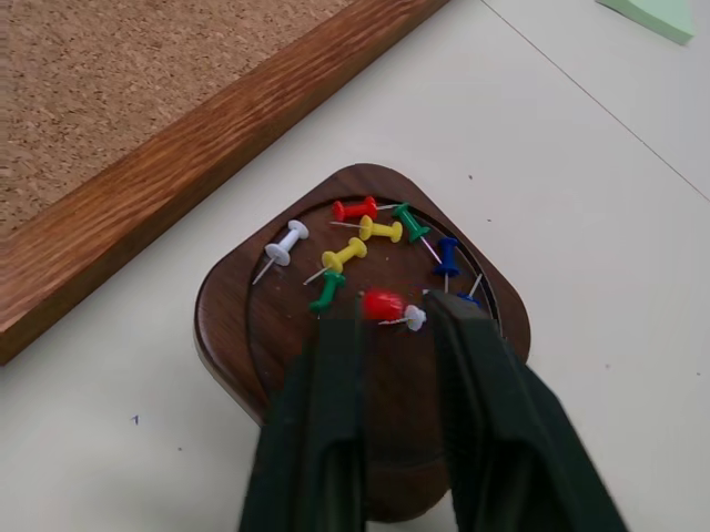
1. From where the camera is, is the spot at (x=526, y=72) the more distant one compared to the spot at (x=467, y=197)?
yes
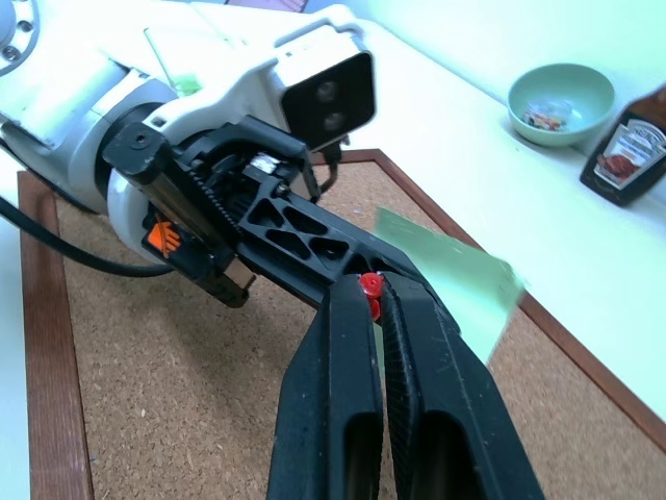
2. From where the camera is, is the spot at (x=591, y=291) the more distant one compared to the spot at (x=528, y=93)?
no
